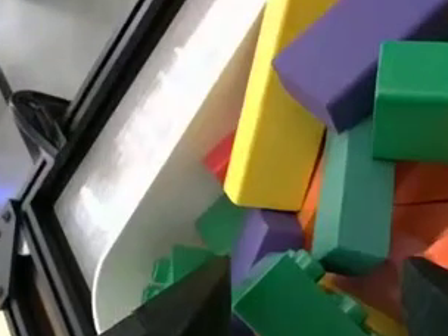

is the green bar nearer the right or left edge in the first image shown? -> Right
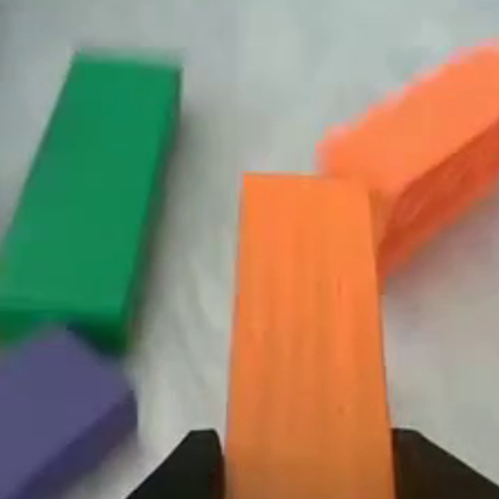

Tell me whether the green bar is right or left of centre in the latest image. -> Left
